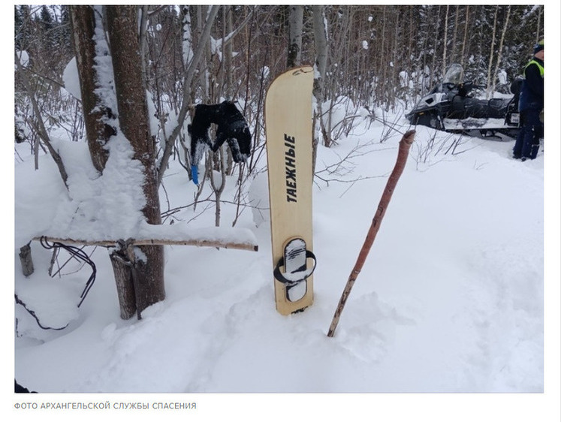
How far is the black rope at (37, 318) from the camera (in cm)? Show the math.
Opposite edges: (14, 297), (67, 327)
Actual span ≈ 30.8 cm
Span in pixels = √((67 - 14)² + (327 - 297)²) = 61 px
Focal length ≈ 330 px
Distance from the camera = focal length × actual span / span in pixels = 330 × 30.8 / 61 = 166.6 cm
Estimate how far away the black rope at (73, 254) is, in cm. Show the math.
Opposite edges: (41, 237), (81, 305)
Actual span ≈ 39.9 cm
Span in pixels = √((81 - 41)² + (305 - 237)²) = 79 px
Distance from the camera = focal length × actual span / span in pixels = 330 × 39.9 / 79 = 166.7 cm
